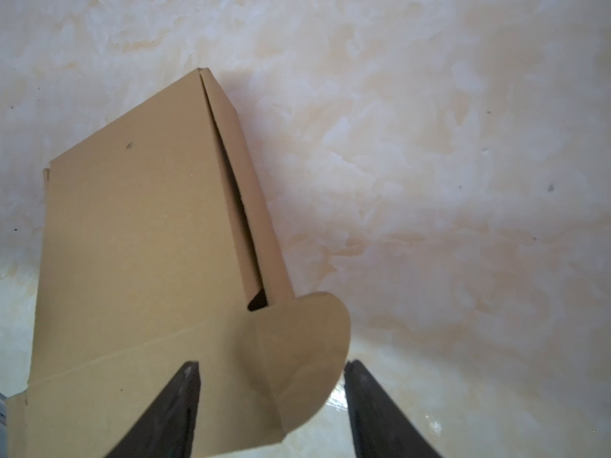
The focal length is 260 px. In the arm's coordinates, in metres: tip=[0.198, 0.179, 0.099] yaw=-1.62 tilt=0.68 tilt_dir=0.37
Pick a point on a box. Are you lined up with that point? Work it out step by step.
Box: at (161, 258)
Where the gripper would land, going straight down: (308, 324)
Gap right in the image ≈ -0.057 m
Gap up in the image ≈ 0.041 m
Image right, in the arm's axes = (cos(yaw), sin(yaw)) = (cos(-1.62), sin(-1.62)) = (-0.049, -0.999)
Image up, in the arm's axes = (-sin(yaw), cos(yaw)) = (0.999, -0.049)
Move = gap right × image right + gap up × image up = -0.057 × (-0.049, -0.999) + 0.041 × (0.999, -0.049) = (0.044, 0.055) m
Goal = tip + move = (0.198, 0.179) + (0.044, 0.055) = (0.242, 0.234) m
Length of the move = √(0.044² + 0.055²) = 0.070 m
Lined up (within 0.02 m)? 0.070 ≥ 0.02, so no
